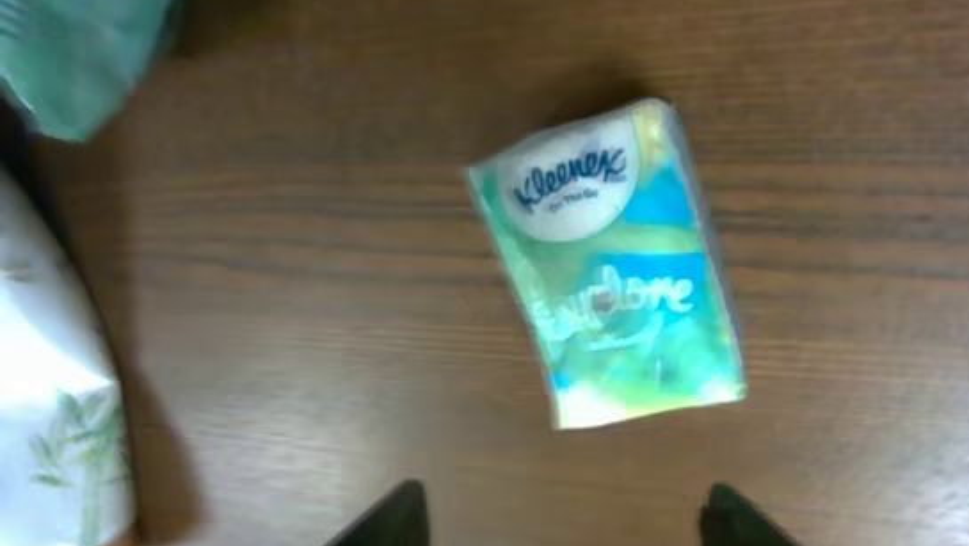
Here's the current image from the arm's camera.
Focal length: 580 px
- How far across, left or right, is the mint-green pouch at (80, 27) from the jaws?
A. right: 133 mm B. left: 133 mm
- B
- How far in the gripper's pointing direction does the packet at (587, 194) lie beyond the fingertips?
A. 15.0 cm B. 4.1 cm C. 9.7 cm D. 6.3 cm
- D
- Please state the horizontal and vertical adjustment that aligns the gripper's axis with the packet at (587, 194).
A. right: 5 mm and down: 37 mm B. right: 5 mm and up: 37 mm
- B
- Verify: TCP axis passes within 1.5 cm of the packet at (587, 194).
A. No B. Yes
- A
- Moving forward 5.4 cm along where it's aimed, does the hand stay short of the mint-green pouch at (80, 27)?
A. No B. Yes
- B
